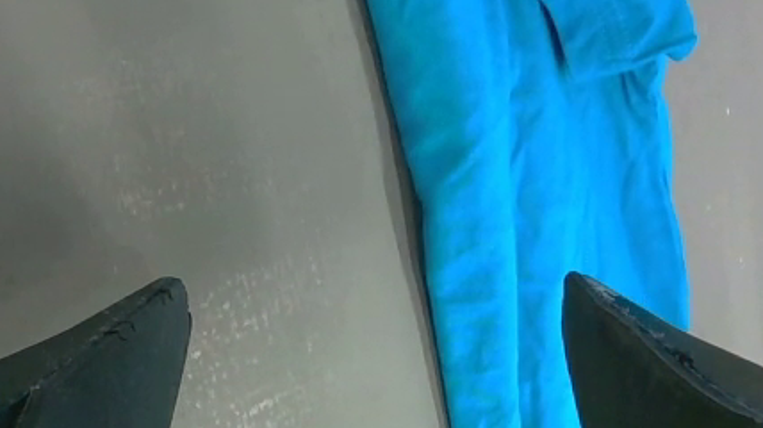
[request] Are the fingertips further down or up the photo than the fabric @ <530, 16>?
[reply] down
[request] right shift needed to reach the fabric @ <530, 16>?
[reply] yes
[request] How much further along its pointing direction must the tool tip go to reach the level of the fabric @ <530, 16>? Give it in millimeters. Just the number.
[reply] 106
